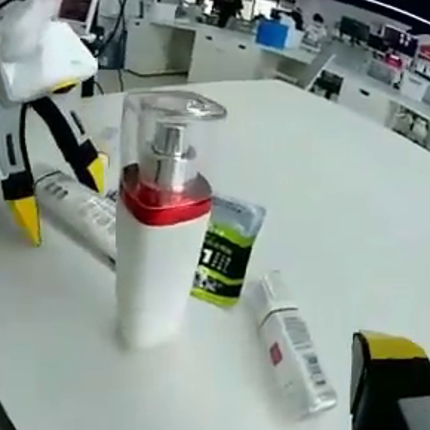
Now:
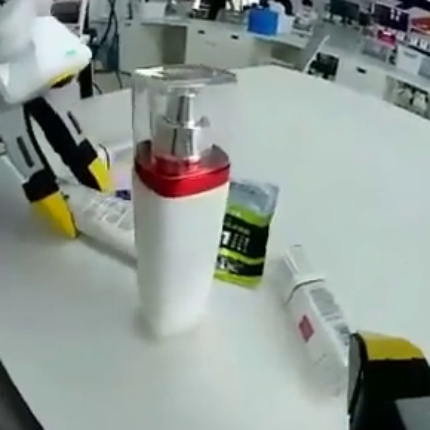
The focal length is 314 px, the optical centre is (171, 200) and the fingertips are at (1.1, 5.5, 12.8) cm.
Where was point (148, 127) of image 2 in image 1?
[136, 152]
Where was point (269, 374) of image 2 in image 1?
[240, 394]
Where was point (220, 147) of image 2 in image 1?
[204, 177]
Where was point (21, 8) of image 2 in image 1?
[33, 10]
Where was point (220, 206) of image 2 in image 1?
[200, 234]
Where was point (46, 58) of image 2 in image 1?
[52, 63]
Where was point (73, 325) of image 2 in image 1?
[52, 328]
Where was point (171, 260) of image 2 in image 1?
[148, 280]
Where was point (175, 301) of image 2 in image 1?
[151, 317]
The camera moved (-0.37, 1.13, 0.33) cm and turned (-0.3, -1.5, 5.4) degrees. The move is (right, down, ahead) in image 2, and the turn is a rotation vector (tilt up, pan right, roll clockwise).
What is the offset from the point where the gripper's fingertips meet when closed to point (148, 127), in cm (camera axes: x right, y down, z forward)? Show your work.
Same point in image 1: (136, 152)
Lens distortion: small
Without the rotation = (136, 152) rotated by (0.3, 1.5, -5.4) degrees = (140, 154)
Disparity in y = 154 − 127 = 27 px
Pixels from centre = 154 − 200 = -46 px
Depth = (focal length × move down − pixels from centre × move ahead) ÷ disparity = (314 × 1.13 − (-46) × 0.33) ÷ 27 = (354.82 − (-15.18)) ÷ 27 = 370 ÷ 27 = 13.7 cm
Right of the camera = (x − centre x) × depth ÷ focal length = (148 − 171) × 13.7 ÷ 314 = -1.0 cm
Down from the camera = (y − centre y) × depth ÷ focal length = (127 − 200) × 13.7 ÷ 314 = -3.2 cm
From the fingertips = (right, down, depth) − fingertips = (-1.0, -3.2, 13.7) − (1.1, 5.5, 12.8) = (-2.1, -8.7, 0.9) cm
Would the fingertips close on that exact spot? no
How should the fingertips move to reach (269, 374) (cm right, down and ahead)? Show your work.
Same point in image 1: (240, 394)
Lens distortion: too large to triangulate
Depth by eye ≈ 17.5 cm
Right of the camera ≈ 6.4 cm
Down from the camera ≈ 11.4 cm
From the fingertips = (right, down, depth) − fingertips = (6.4, 11.4, 17.5) − (1.1, 5.5, 12.8) = (5.3, 5.9, 4.7) cm
Would the fingertips close on that exact spot? no
